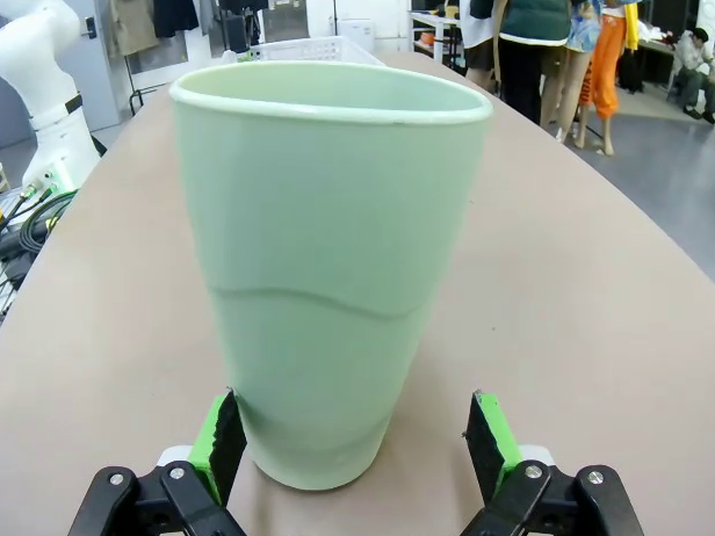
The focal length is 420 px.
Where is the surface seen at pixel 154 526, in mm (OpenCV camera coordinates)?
(-50, 63, 82)

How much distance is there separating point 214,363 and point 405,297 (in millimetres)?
172

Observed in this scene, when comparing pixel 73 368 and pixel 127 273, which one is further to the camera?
pixel 127 273

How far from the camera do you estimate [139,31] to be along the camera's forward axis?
9.437 ft

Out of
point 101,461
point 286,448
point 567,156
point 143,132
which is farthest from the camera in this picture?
point 143,132

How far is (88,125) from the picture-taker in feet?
10.34

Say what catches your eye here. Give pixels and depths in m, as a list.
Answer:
- upright mint cup (329,255): 0.086 m

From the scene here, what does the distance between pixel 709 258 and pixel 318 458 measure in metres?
2.31

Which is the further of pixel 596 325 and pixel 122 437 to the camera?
pixel 596 325

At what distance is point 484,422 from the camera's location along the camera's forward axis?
0.12 meters

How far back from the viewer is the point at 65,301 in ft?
0.92

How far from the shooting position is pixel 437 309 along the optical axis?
26.3 cm

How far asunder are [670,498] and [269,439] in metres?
0.20

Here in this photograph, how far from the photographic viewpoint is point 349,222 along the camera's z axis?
8.1cm

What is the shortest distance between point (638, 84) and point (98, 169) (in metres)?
5.15

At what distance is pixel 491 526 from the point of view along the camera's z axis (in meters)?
0.07

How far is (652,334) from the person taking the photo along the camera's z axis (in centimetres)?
23.4

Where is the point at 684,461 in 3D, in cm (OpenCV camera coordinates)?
(17.9, 10.4, 16.3)
